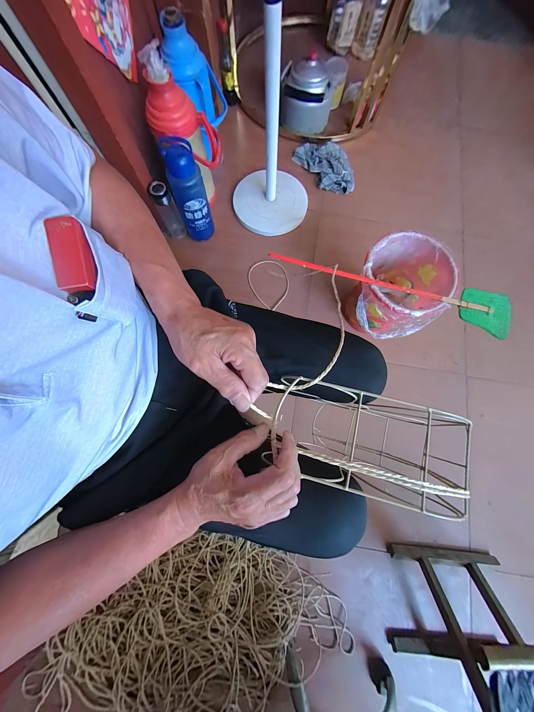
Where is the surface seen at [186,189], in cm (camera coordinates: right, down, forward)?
(-24.2, -50.2, 68.4)

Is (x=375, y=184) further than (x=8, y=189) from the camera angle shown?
Yes

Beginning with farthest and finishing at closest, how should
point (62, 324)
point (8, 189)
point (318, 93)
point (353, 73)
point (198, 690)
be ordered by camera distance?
point (353, 73) > point (318, 93) > point (198, 690) > point (62, 324) > point (8, 189)

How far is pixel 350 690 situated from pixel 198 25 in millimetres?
2020

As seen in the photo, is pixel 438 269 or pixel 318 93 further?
pixel 318 93

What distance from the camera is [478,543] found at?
69.2cm

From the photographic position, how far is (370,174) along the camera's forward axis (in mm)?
1011

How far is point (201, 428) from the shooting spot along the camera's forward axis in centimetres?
35.2

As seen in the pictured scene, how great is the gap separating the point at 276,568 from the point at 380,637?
33.2cm

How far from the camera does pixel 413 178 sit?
0.990 meters

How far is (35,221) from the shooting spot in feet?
0.565

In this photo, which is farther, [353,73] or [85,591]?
[353,73]

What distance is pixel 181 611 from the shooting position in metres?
0.607

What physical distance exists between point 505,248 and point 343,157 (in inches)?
29.49

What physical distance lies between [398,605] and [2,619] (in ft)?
2.954

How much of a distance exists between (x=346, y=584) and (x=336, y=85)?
186.7 centimetres

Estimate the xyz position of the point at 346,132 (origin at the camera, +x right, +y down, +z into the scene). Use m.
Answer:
(0.358, -1.002, 1.020)

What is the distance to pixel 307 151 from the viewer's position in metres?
0.979

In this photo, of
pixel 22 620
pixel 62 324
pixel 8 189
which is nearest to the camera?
pixel 8 189

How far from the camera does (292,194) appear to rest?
3.037ft

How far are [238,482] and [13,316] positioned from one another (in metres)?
0.234

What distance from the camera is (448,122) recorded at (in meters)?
1.025

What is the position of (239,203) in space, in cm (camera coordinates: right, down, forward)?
(-11.2, -61.7, 91.8)
